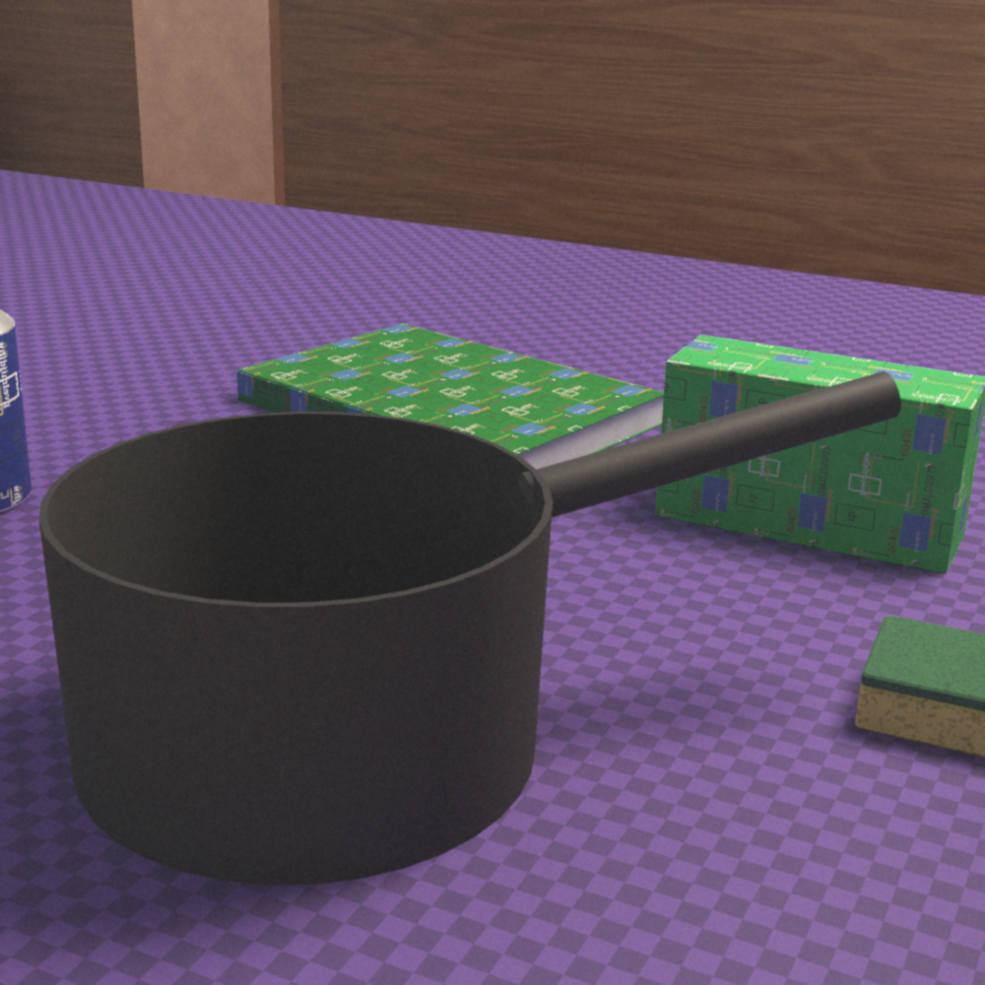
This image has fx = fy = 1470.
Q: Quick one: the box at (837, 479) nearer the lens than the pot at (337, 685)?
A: no
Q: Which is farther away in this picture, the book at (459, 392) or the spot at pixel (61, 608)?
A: It's the book at (459, 392).
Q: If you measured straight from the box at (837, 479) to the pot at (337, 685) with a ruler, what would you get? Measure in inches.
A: Approximately 15.6 inches.
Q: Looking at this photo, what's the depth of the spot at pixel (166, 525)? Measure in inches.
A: That's 26.0 inches.
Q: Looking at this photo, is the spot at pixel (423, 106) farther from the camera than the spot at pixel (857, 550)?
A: yes
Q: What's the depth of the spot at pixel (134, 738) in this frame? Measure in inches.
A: The camera is 20.8 inches from the spot at pixel (134, 738).
